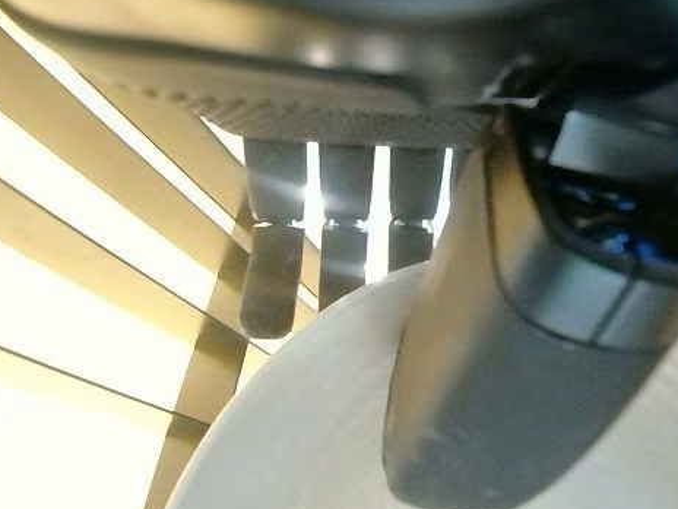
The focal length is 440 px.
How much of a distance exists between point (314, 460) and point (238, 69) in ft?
0.316

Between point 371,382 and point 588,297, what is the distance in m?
0.069

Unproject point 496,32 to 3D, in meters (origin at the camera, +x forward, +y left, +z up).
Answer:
(0.057, -0.021, 0.029)

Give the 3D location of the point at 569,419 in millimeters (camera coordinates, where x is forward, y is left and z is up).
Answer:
(78, -44, -32)

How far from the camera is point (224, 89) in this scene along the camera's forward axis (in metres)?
0.072

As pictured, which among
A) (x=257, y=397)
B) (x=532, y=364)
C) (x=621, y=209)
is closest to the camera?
(x=621, y=209)

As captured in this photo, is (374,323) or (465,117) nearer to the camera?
(465,117)

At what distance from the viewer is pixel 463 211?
0.075 metres

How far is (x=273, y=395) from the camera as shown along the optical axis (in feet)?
0.368

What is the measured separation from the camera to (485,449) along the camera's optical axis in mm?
90

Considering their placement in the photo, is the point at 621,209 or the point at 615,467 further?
the point at 615,467

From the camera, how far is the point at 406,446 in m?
0.099

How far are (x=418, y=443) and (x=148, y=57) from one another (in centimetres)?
8.7

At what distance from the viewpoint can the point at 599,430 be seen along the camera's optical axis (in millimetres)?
80

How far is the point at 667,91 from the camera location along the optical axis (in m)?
0.046

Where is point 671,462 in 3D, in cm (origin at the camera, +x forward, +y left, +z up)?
(10.9, -9.2, -5.8)

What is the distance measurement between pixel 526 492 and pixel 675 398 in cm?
5.1

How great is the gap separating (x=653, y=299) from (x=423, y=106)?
4.3 cm

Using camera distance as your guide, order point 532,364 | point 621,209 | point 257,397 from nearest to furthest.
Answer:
1. point 621,209
2. point 532,364
3. point 257,397

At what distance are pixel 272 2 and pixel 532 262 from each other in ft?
0.163

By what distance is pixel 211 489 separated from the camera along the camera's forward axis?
108 mm

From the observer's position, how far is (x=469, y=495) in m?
0.101

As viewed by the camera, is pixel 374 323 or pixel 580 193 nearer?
pixel 580 193
